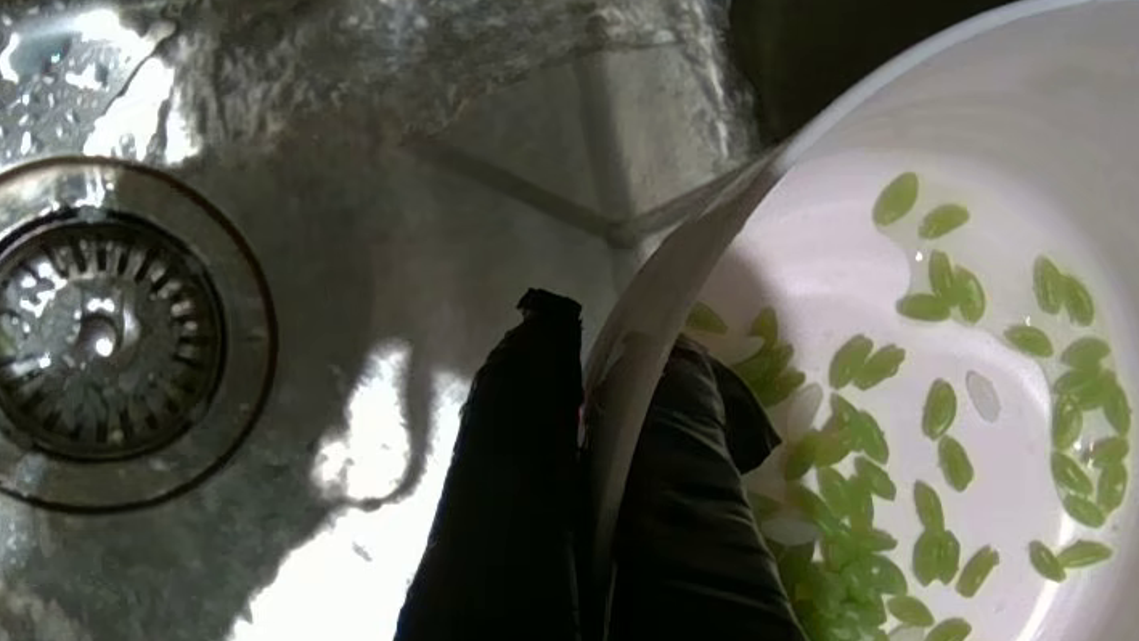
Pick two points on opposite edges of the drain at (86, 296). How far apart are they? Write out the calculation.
Actual size ~ 11.6 cm
Opposite edges: (86, 159), (86, 510)
Size in pixels = 510 - 159 = 351 px
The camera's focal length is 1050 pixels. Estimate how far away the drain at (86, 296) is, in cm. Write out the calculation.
Distance from the camera = focal length * actual size / size in pixels = 1050 * 11.6 / 351 = 34.7 cm
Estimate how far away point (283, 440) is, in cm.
36.9
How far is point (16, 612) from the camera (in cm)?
35.8
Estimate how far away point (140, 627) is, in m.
0.367
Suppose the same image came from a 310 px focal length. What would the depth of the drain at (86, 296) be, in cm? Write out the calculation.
Distance from the camera = focal length * actual size / size in pixels = 310 * 11.6 / 351 = 10.2 cm
